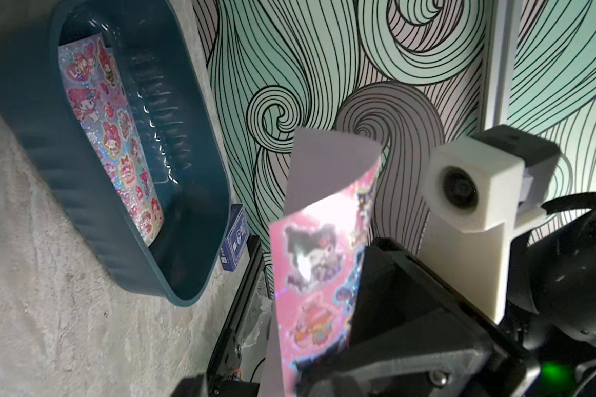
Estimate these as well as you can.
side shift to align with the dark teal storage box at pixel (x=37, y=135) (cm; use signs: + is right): -14
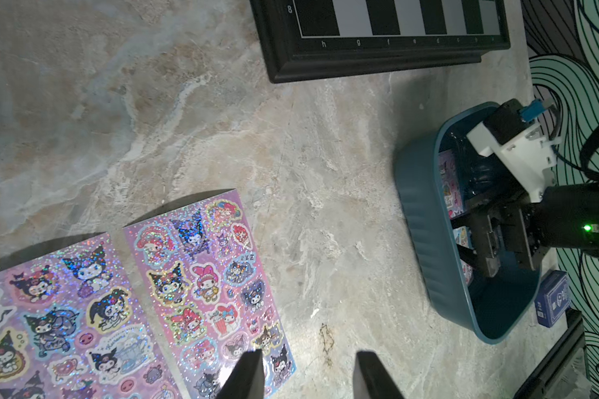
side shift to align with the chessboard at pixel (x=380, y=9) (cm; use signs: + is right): 7
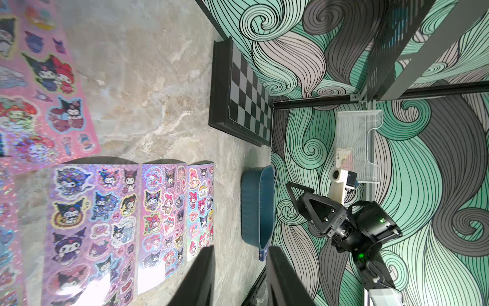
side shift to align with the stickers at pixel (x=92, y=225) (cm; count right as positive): -16
